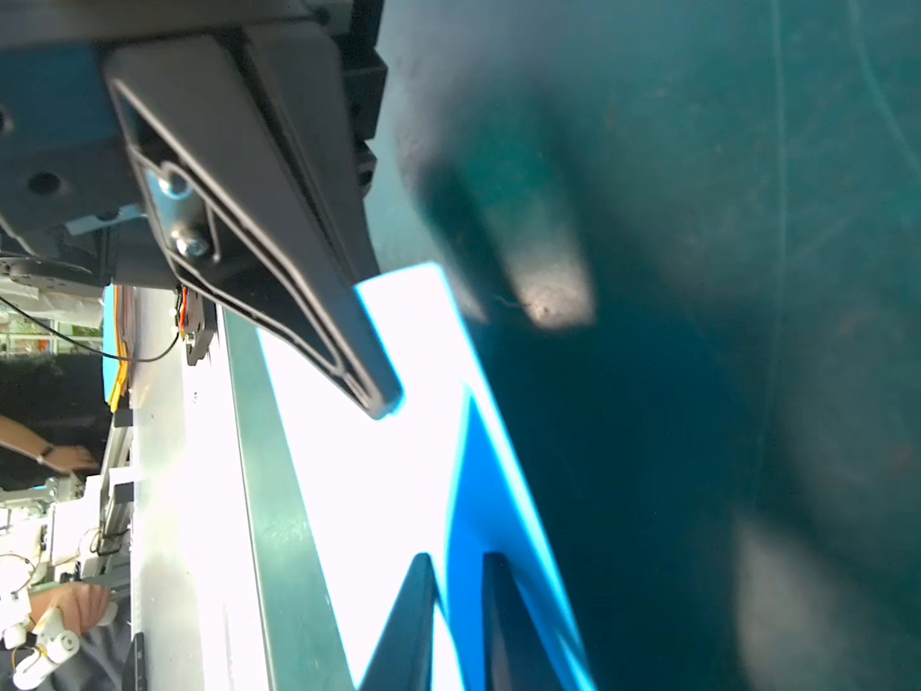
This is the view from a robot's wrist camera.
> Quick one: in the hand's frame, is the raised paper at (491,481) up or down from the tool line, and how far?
up 2.1 cm
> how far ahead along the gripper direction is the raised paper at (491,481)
0.9 cm
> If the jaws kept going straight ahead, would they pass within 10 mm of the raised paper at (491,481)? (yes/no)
no
